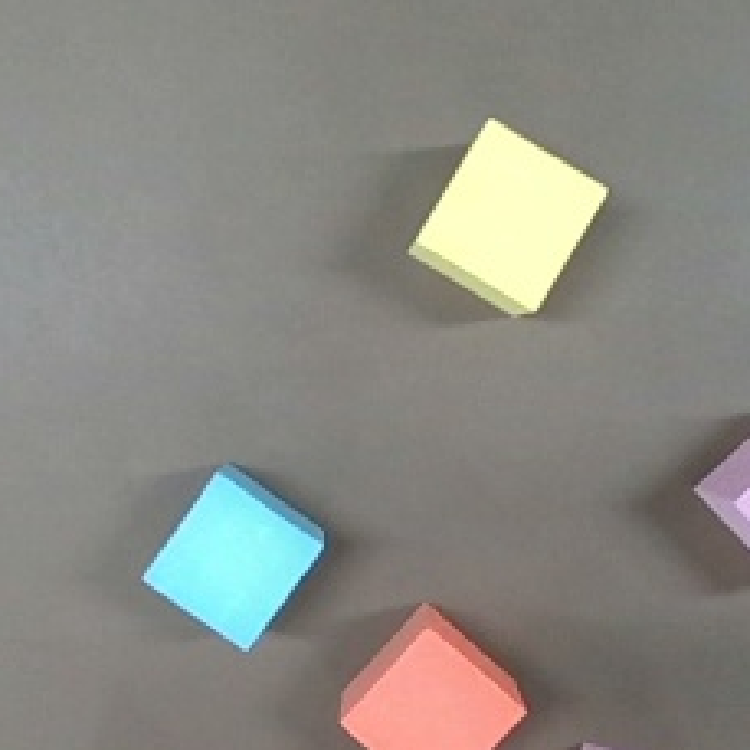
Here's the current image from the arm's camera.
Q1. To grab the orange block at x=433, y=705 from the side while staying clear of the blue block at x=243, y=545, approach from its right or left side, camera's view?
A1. right

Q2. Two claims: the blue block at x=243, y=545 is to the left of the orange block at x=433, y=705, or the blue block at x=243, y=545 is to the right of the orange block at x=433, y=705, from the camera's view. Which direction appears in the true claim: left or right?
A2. left

